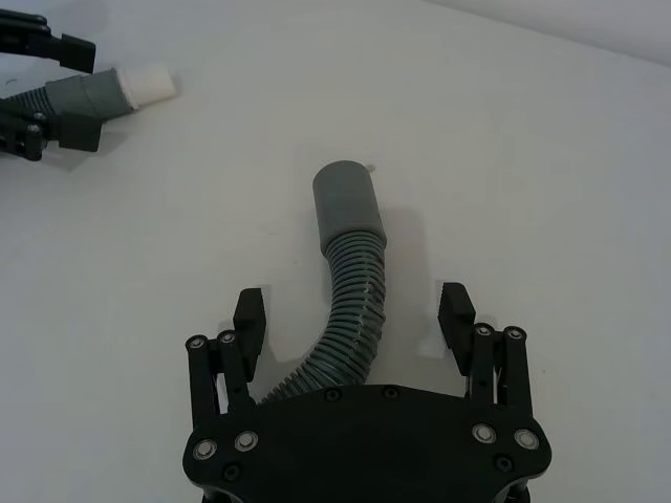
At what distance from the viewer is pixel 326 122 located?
0.236 metres

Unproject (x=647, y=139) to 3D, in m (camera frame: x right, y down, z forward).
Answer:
(0.163, -0.059, 0.215)

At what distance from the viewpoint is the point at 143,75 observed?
242mm

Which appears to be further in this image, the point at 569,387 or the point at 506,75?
the point at 506,75

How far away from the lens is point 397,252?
195mm

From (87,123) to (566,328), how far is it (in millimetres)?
255

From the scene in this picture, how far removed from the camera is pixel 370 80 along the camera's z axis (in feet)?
0.817

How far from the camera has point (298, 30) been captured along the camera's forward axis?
27.7 centimetres

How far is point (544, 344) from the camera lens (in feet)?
0.555

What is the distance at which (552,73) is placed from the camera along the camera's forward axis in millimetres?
244

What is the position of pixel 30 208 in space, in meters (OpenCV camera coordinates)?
(-0.168, -0.024, 0.223)

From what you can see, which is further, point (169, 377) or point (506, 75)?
point (506, 75)

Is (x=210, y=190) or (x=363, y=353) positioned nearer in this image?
(x=363, y=353)

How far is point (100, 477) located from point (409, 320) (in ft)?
0.448

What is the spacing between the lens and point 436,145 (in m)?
0.222

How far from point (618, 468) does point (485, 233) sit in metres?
0.104

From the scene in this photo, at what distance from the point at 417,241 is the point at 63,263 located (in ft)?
0.578

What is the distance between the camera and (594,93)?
23.4 centimetres

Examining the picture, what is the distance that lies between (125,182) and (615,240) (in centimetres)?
25.1

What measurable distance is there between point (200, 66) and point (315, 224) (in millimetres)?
147

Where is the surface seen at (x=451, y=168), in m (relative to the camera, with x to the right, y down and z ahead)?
(0.059, -0.043, 0.214)
